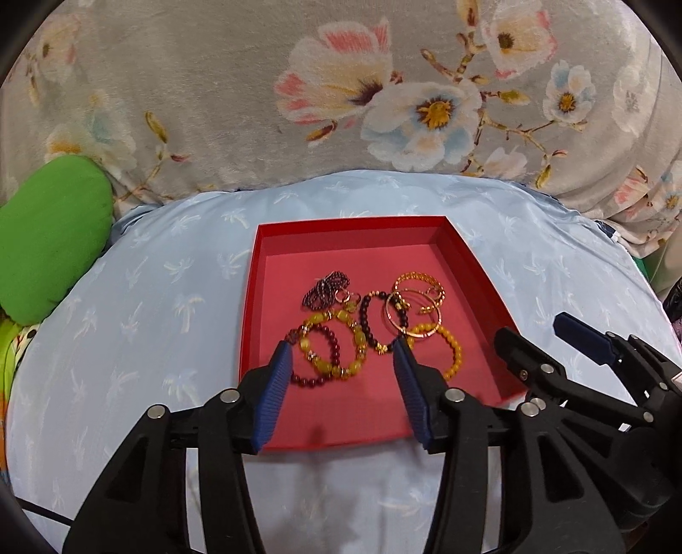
Estimate how far the red tray @ (x=469, y=260) lies from the light blue pillow @ (x=140, y=307) in the physical scene. In centimeters, please. Round it.
40 cm.

distance camera the light blue pillow @ (x=140, y=307)
In centimeters, please. Round it.
25 cm.

I'd like the distance from the camera to the red tray @ (x=469, y=260). In centimeters, please. Round it.
27 cm.

